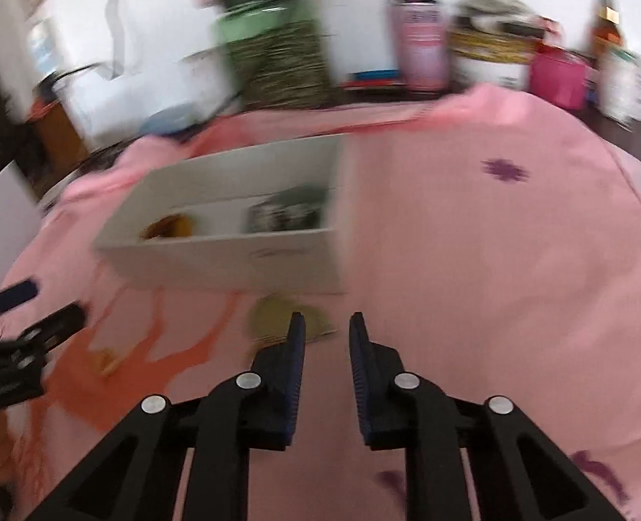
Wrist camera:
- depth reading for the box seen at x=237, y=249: 15.3 cm
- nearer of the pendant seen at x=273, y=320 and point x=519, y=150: The pendant seen at x=273, y=320
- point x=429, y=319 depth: 14.2 cm
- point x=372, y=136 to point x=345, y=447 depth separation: 15.4 cm
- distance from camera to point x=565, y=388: 9.7 cm
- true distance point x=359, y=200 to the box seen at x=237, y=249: 9.8 cm
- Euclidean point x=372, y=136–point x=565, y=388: 25.0 cm
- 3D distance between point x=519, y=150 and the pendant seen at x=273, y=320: 23.6 cm
